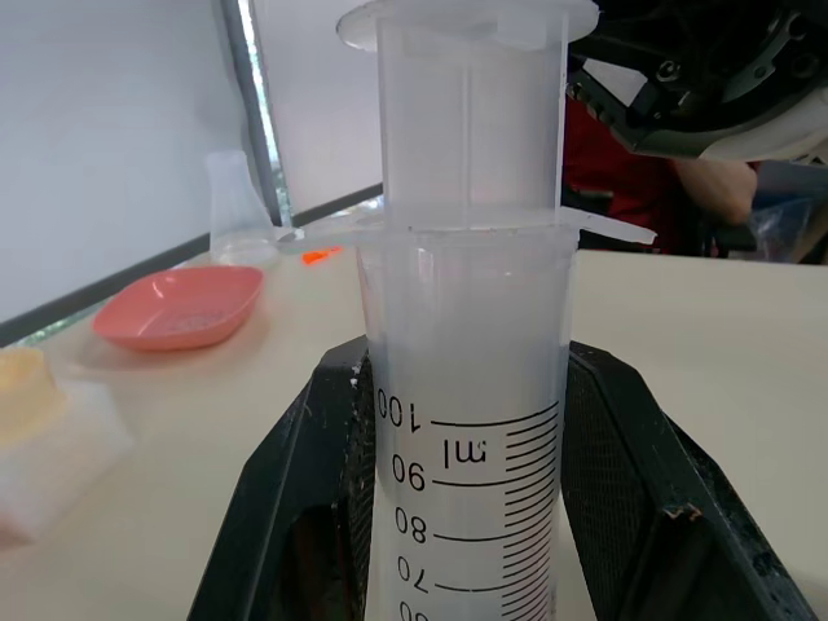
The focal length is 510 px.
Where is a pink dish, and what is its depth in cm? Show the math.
Location: (174, 309)
Endpoints: (96, 316), (254, 303)
Size in the image = sqrt((254 - 96)**2 + (316 - 303)**2) = 159 px
Actual size ~ 15.2 cm
Depth = focal length * actual size / size in the image = 510 * 15.2 / 159 = 48.8 cm
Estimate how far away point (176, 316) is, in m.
0.52
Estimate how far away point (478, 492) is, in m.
0.08
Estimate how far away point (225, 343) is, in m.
0.47
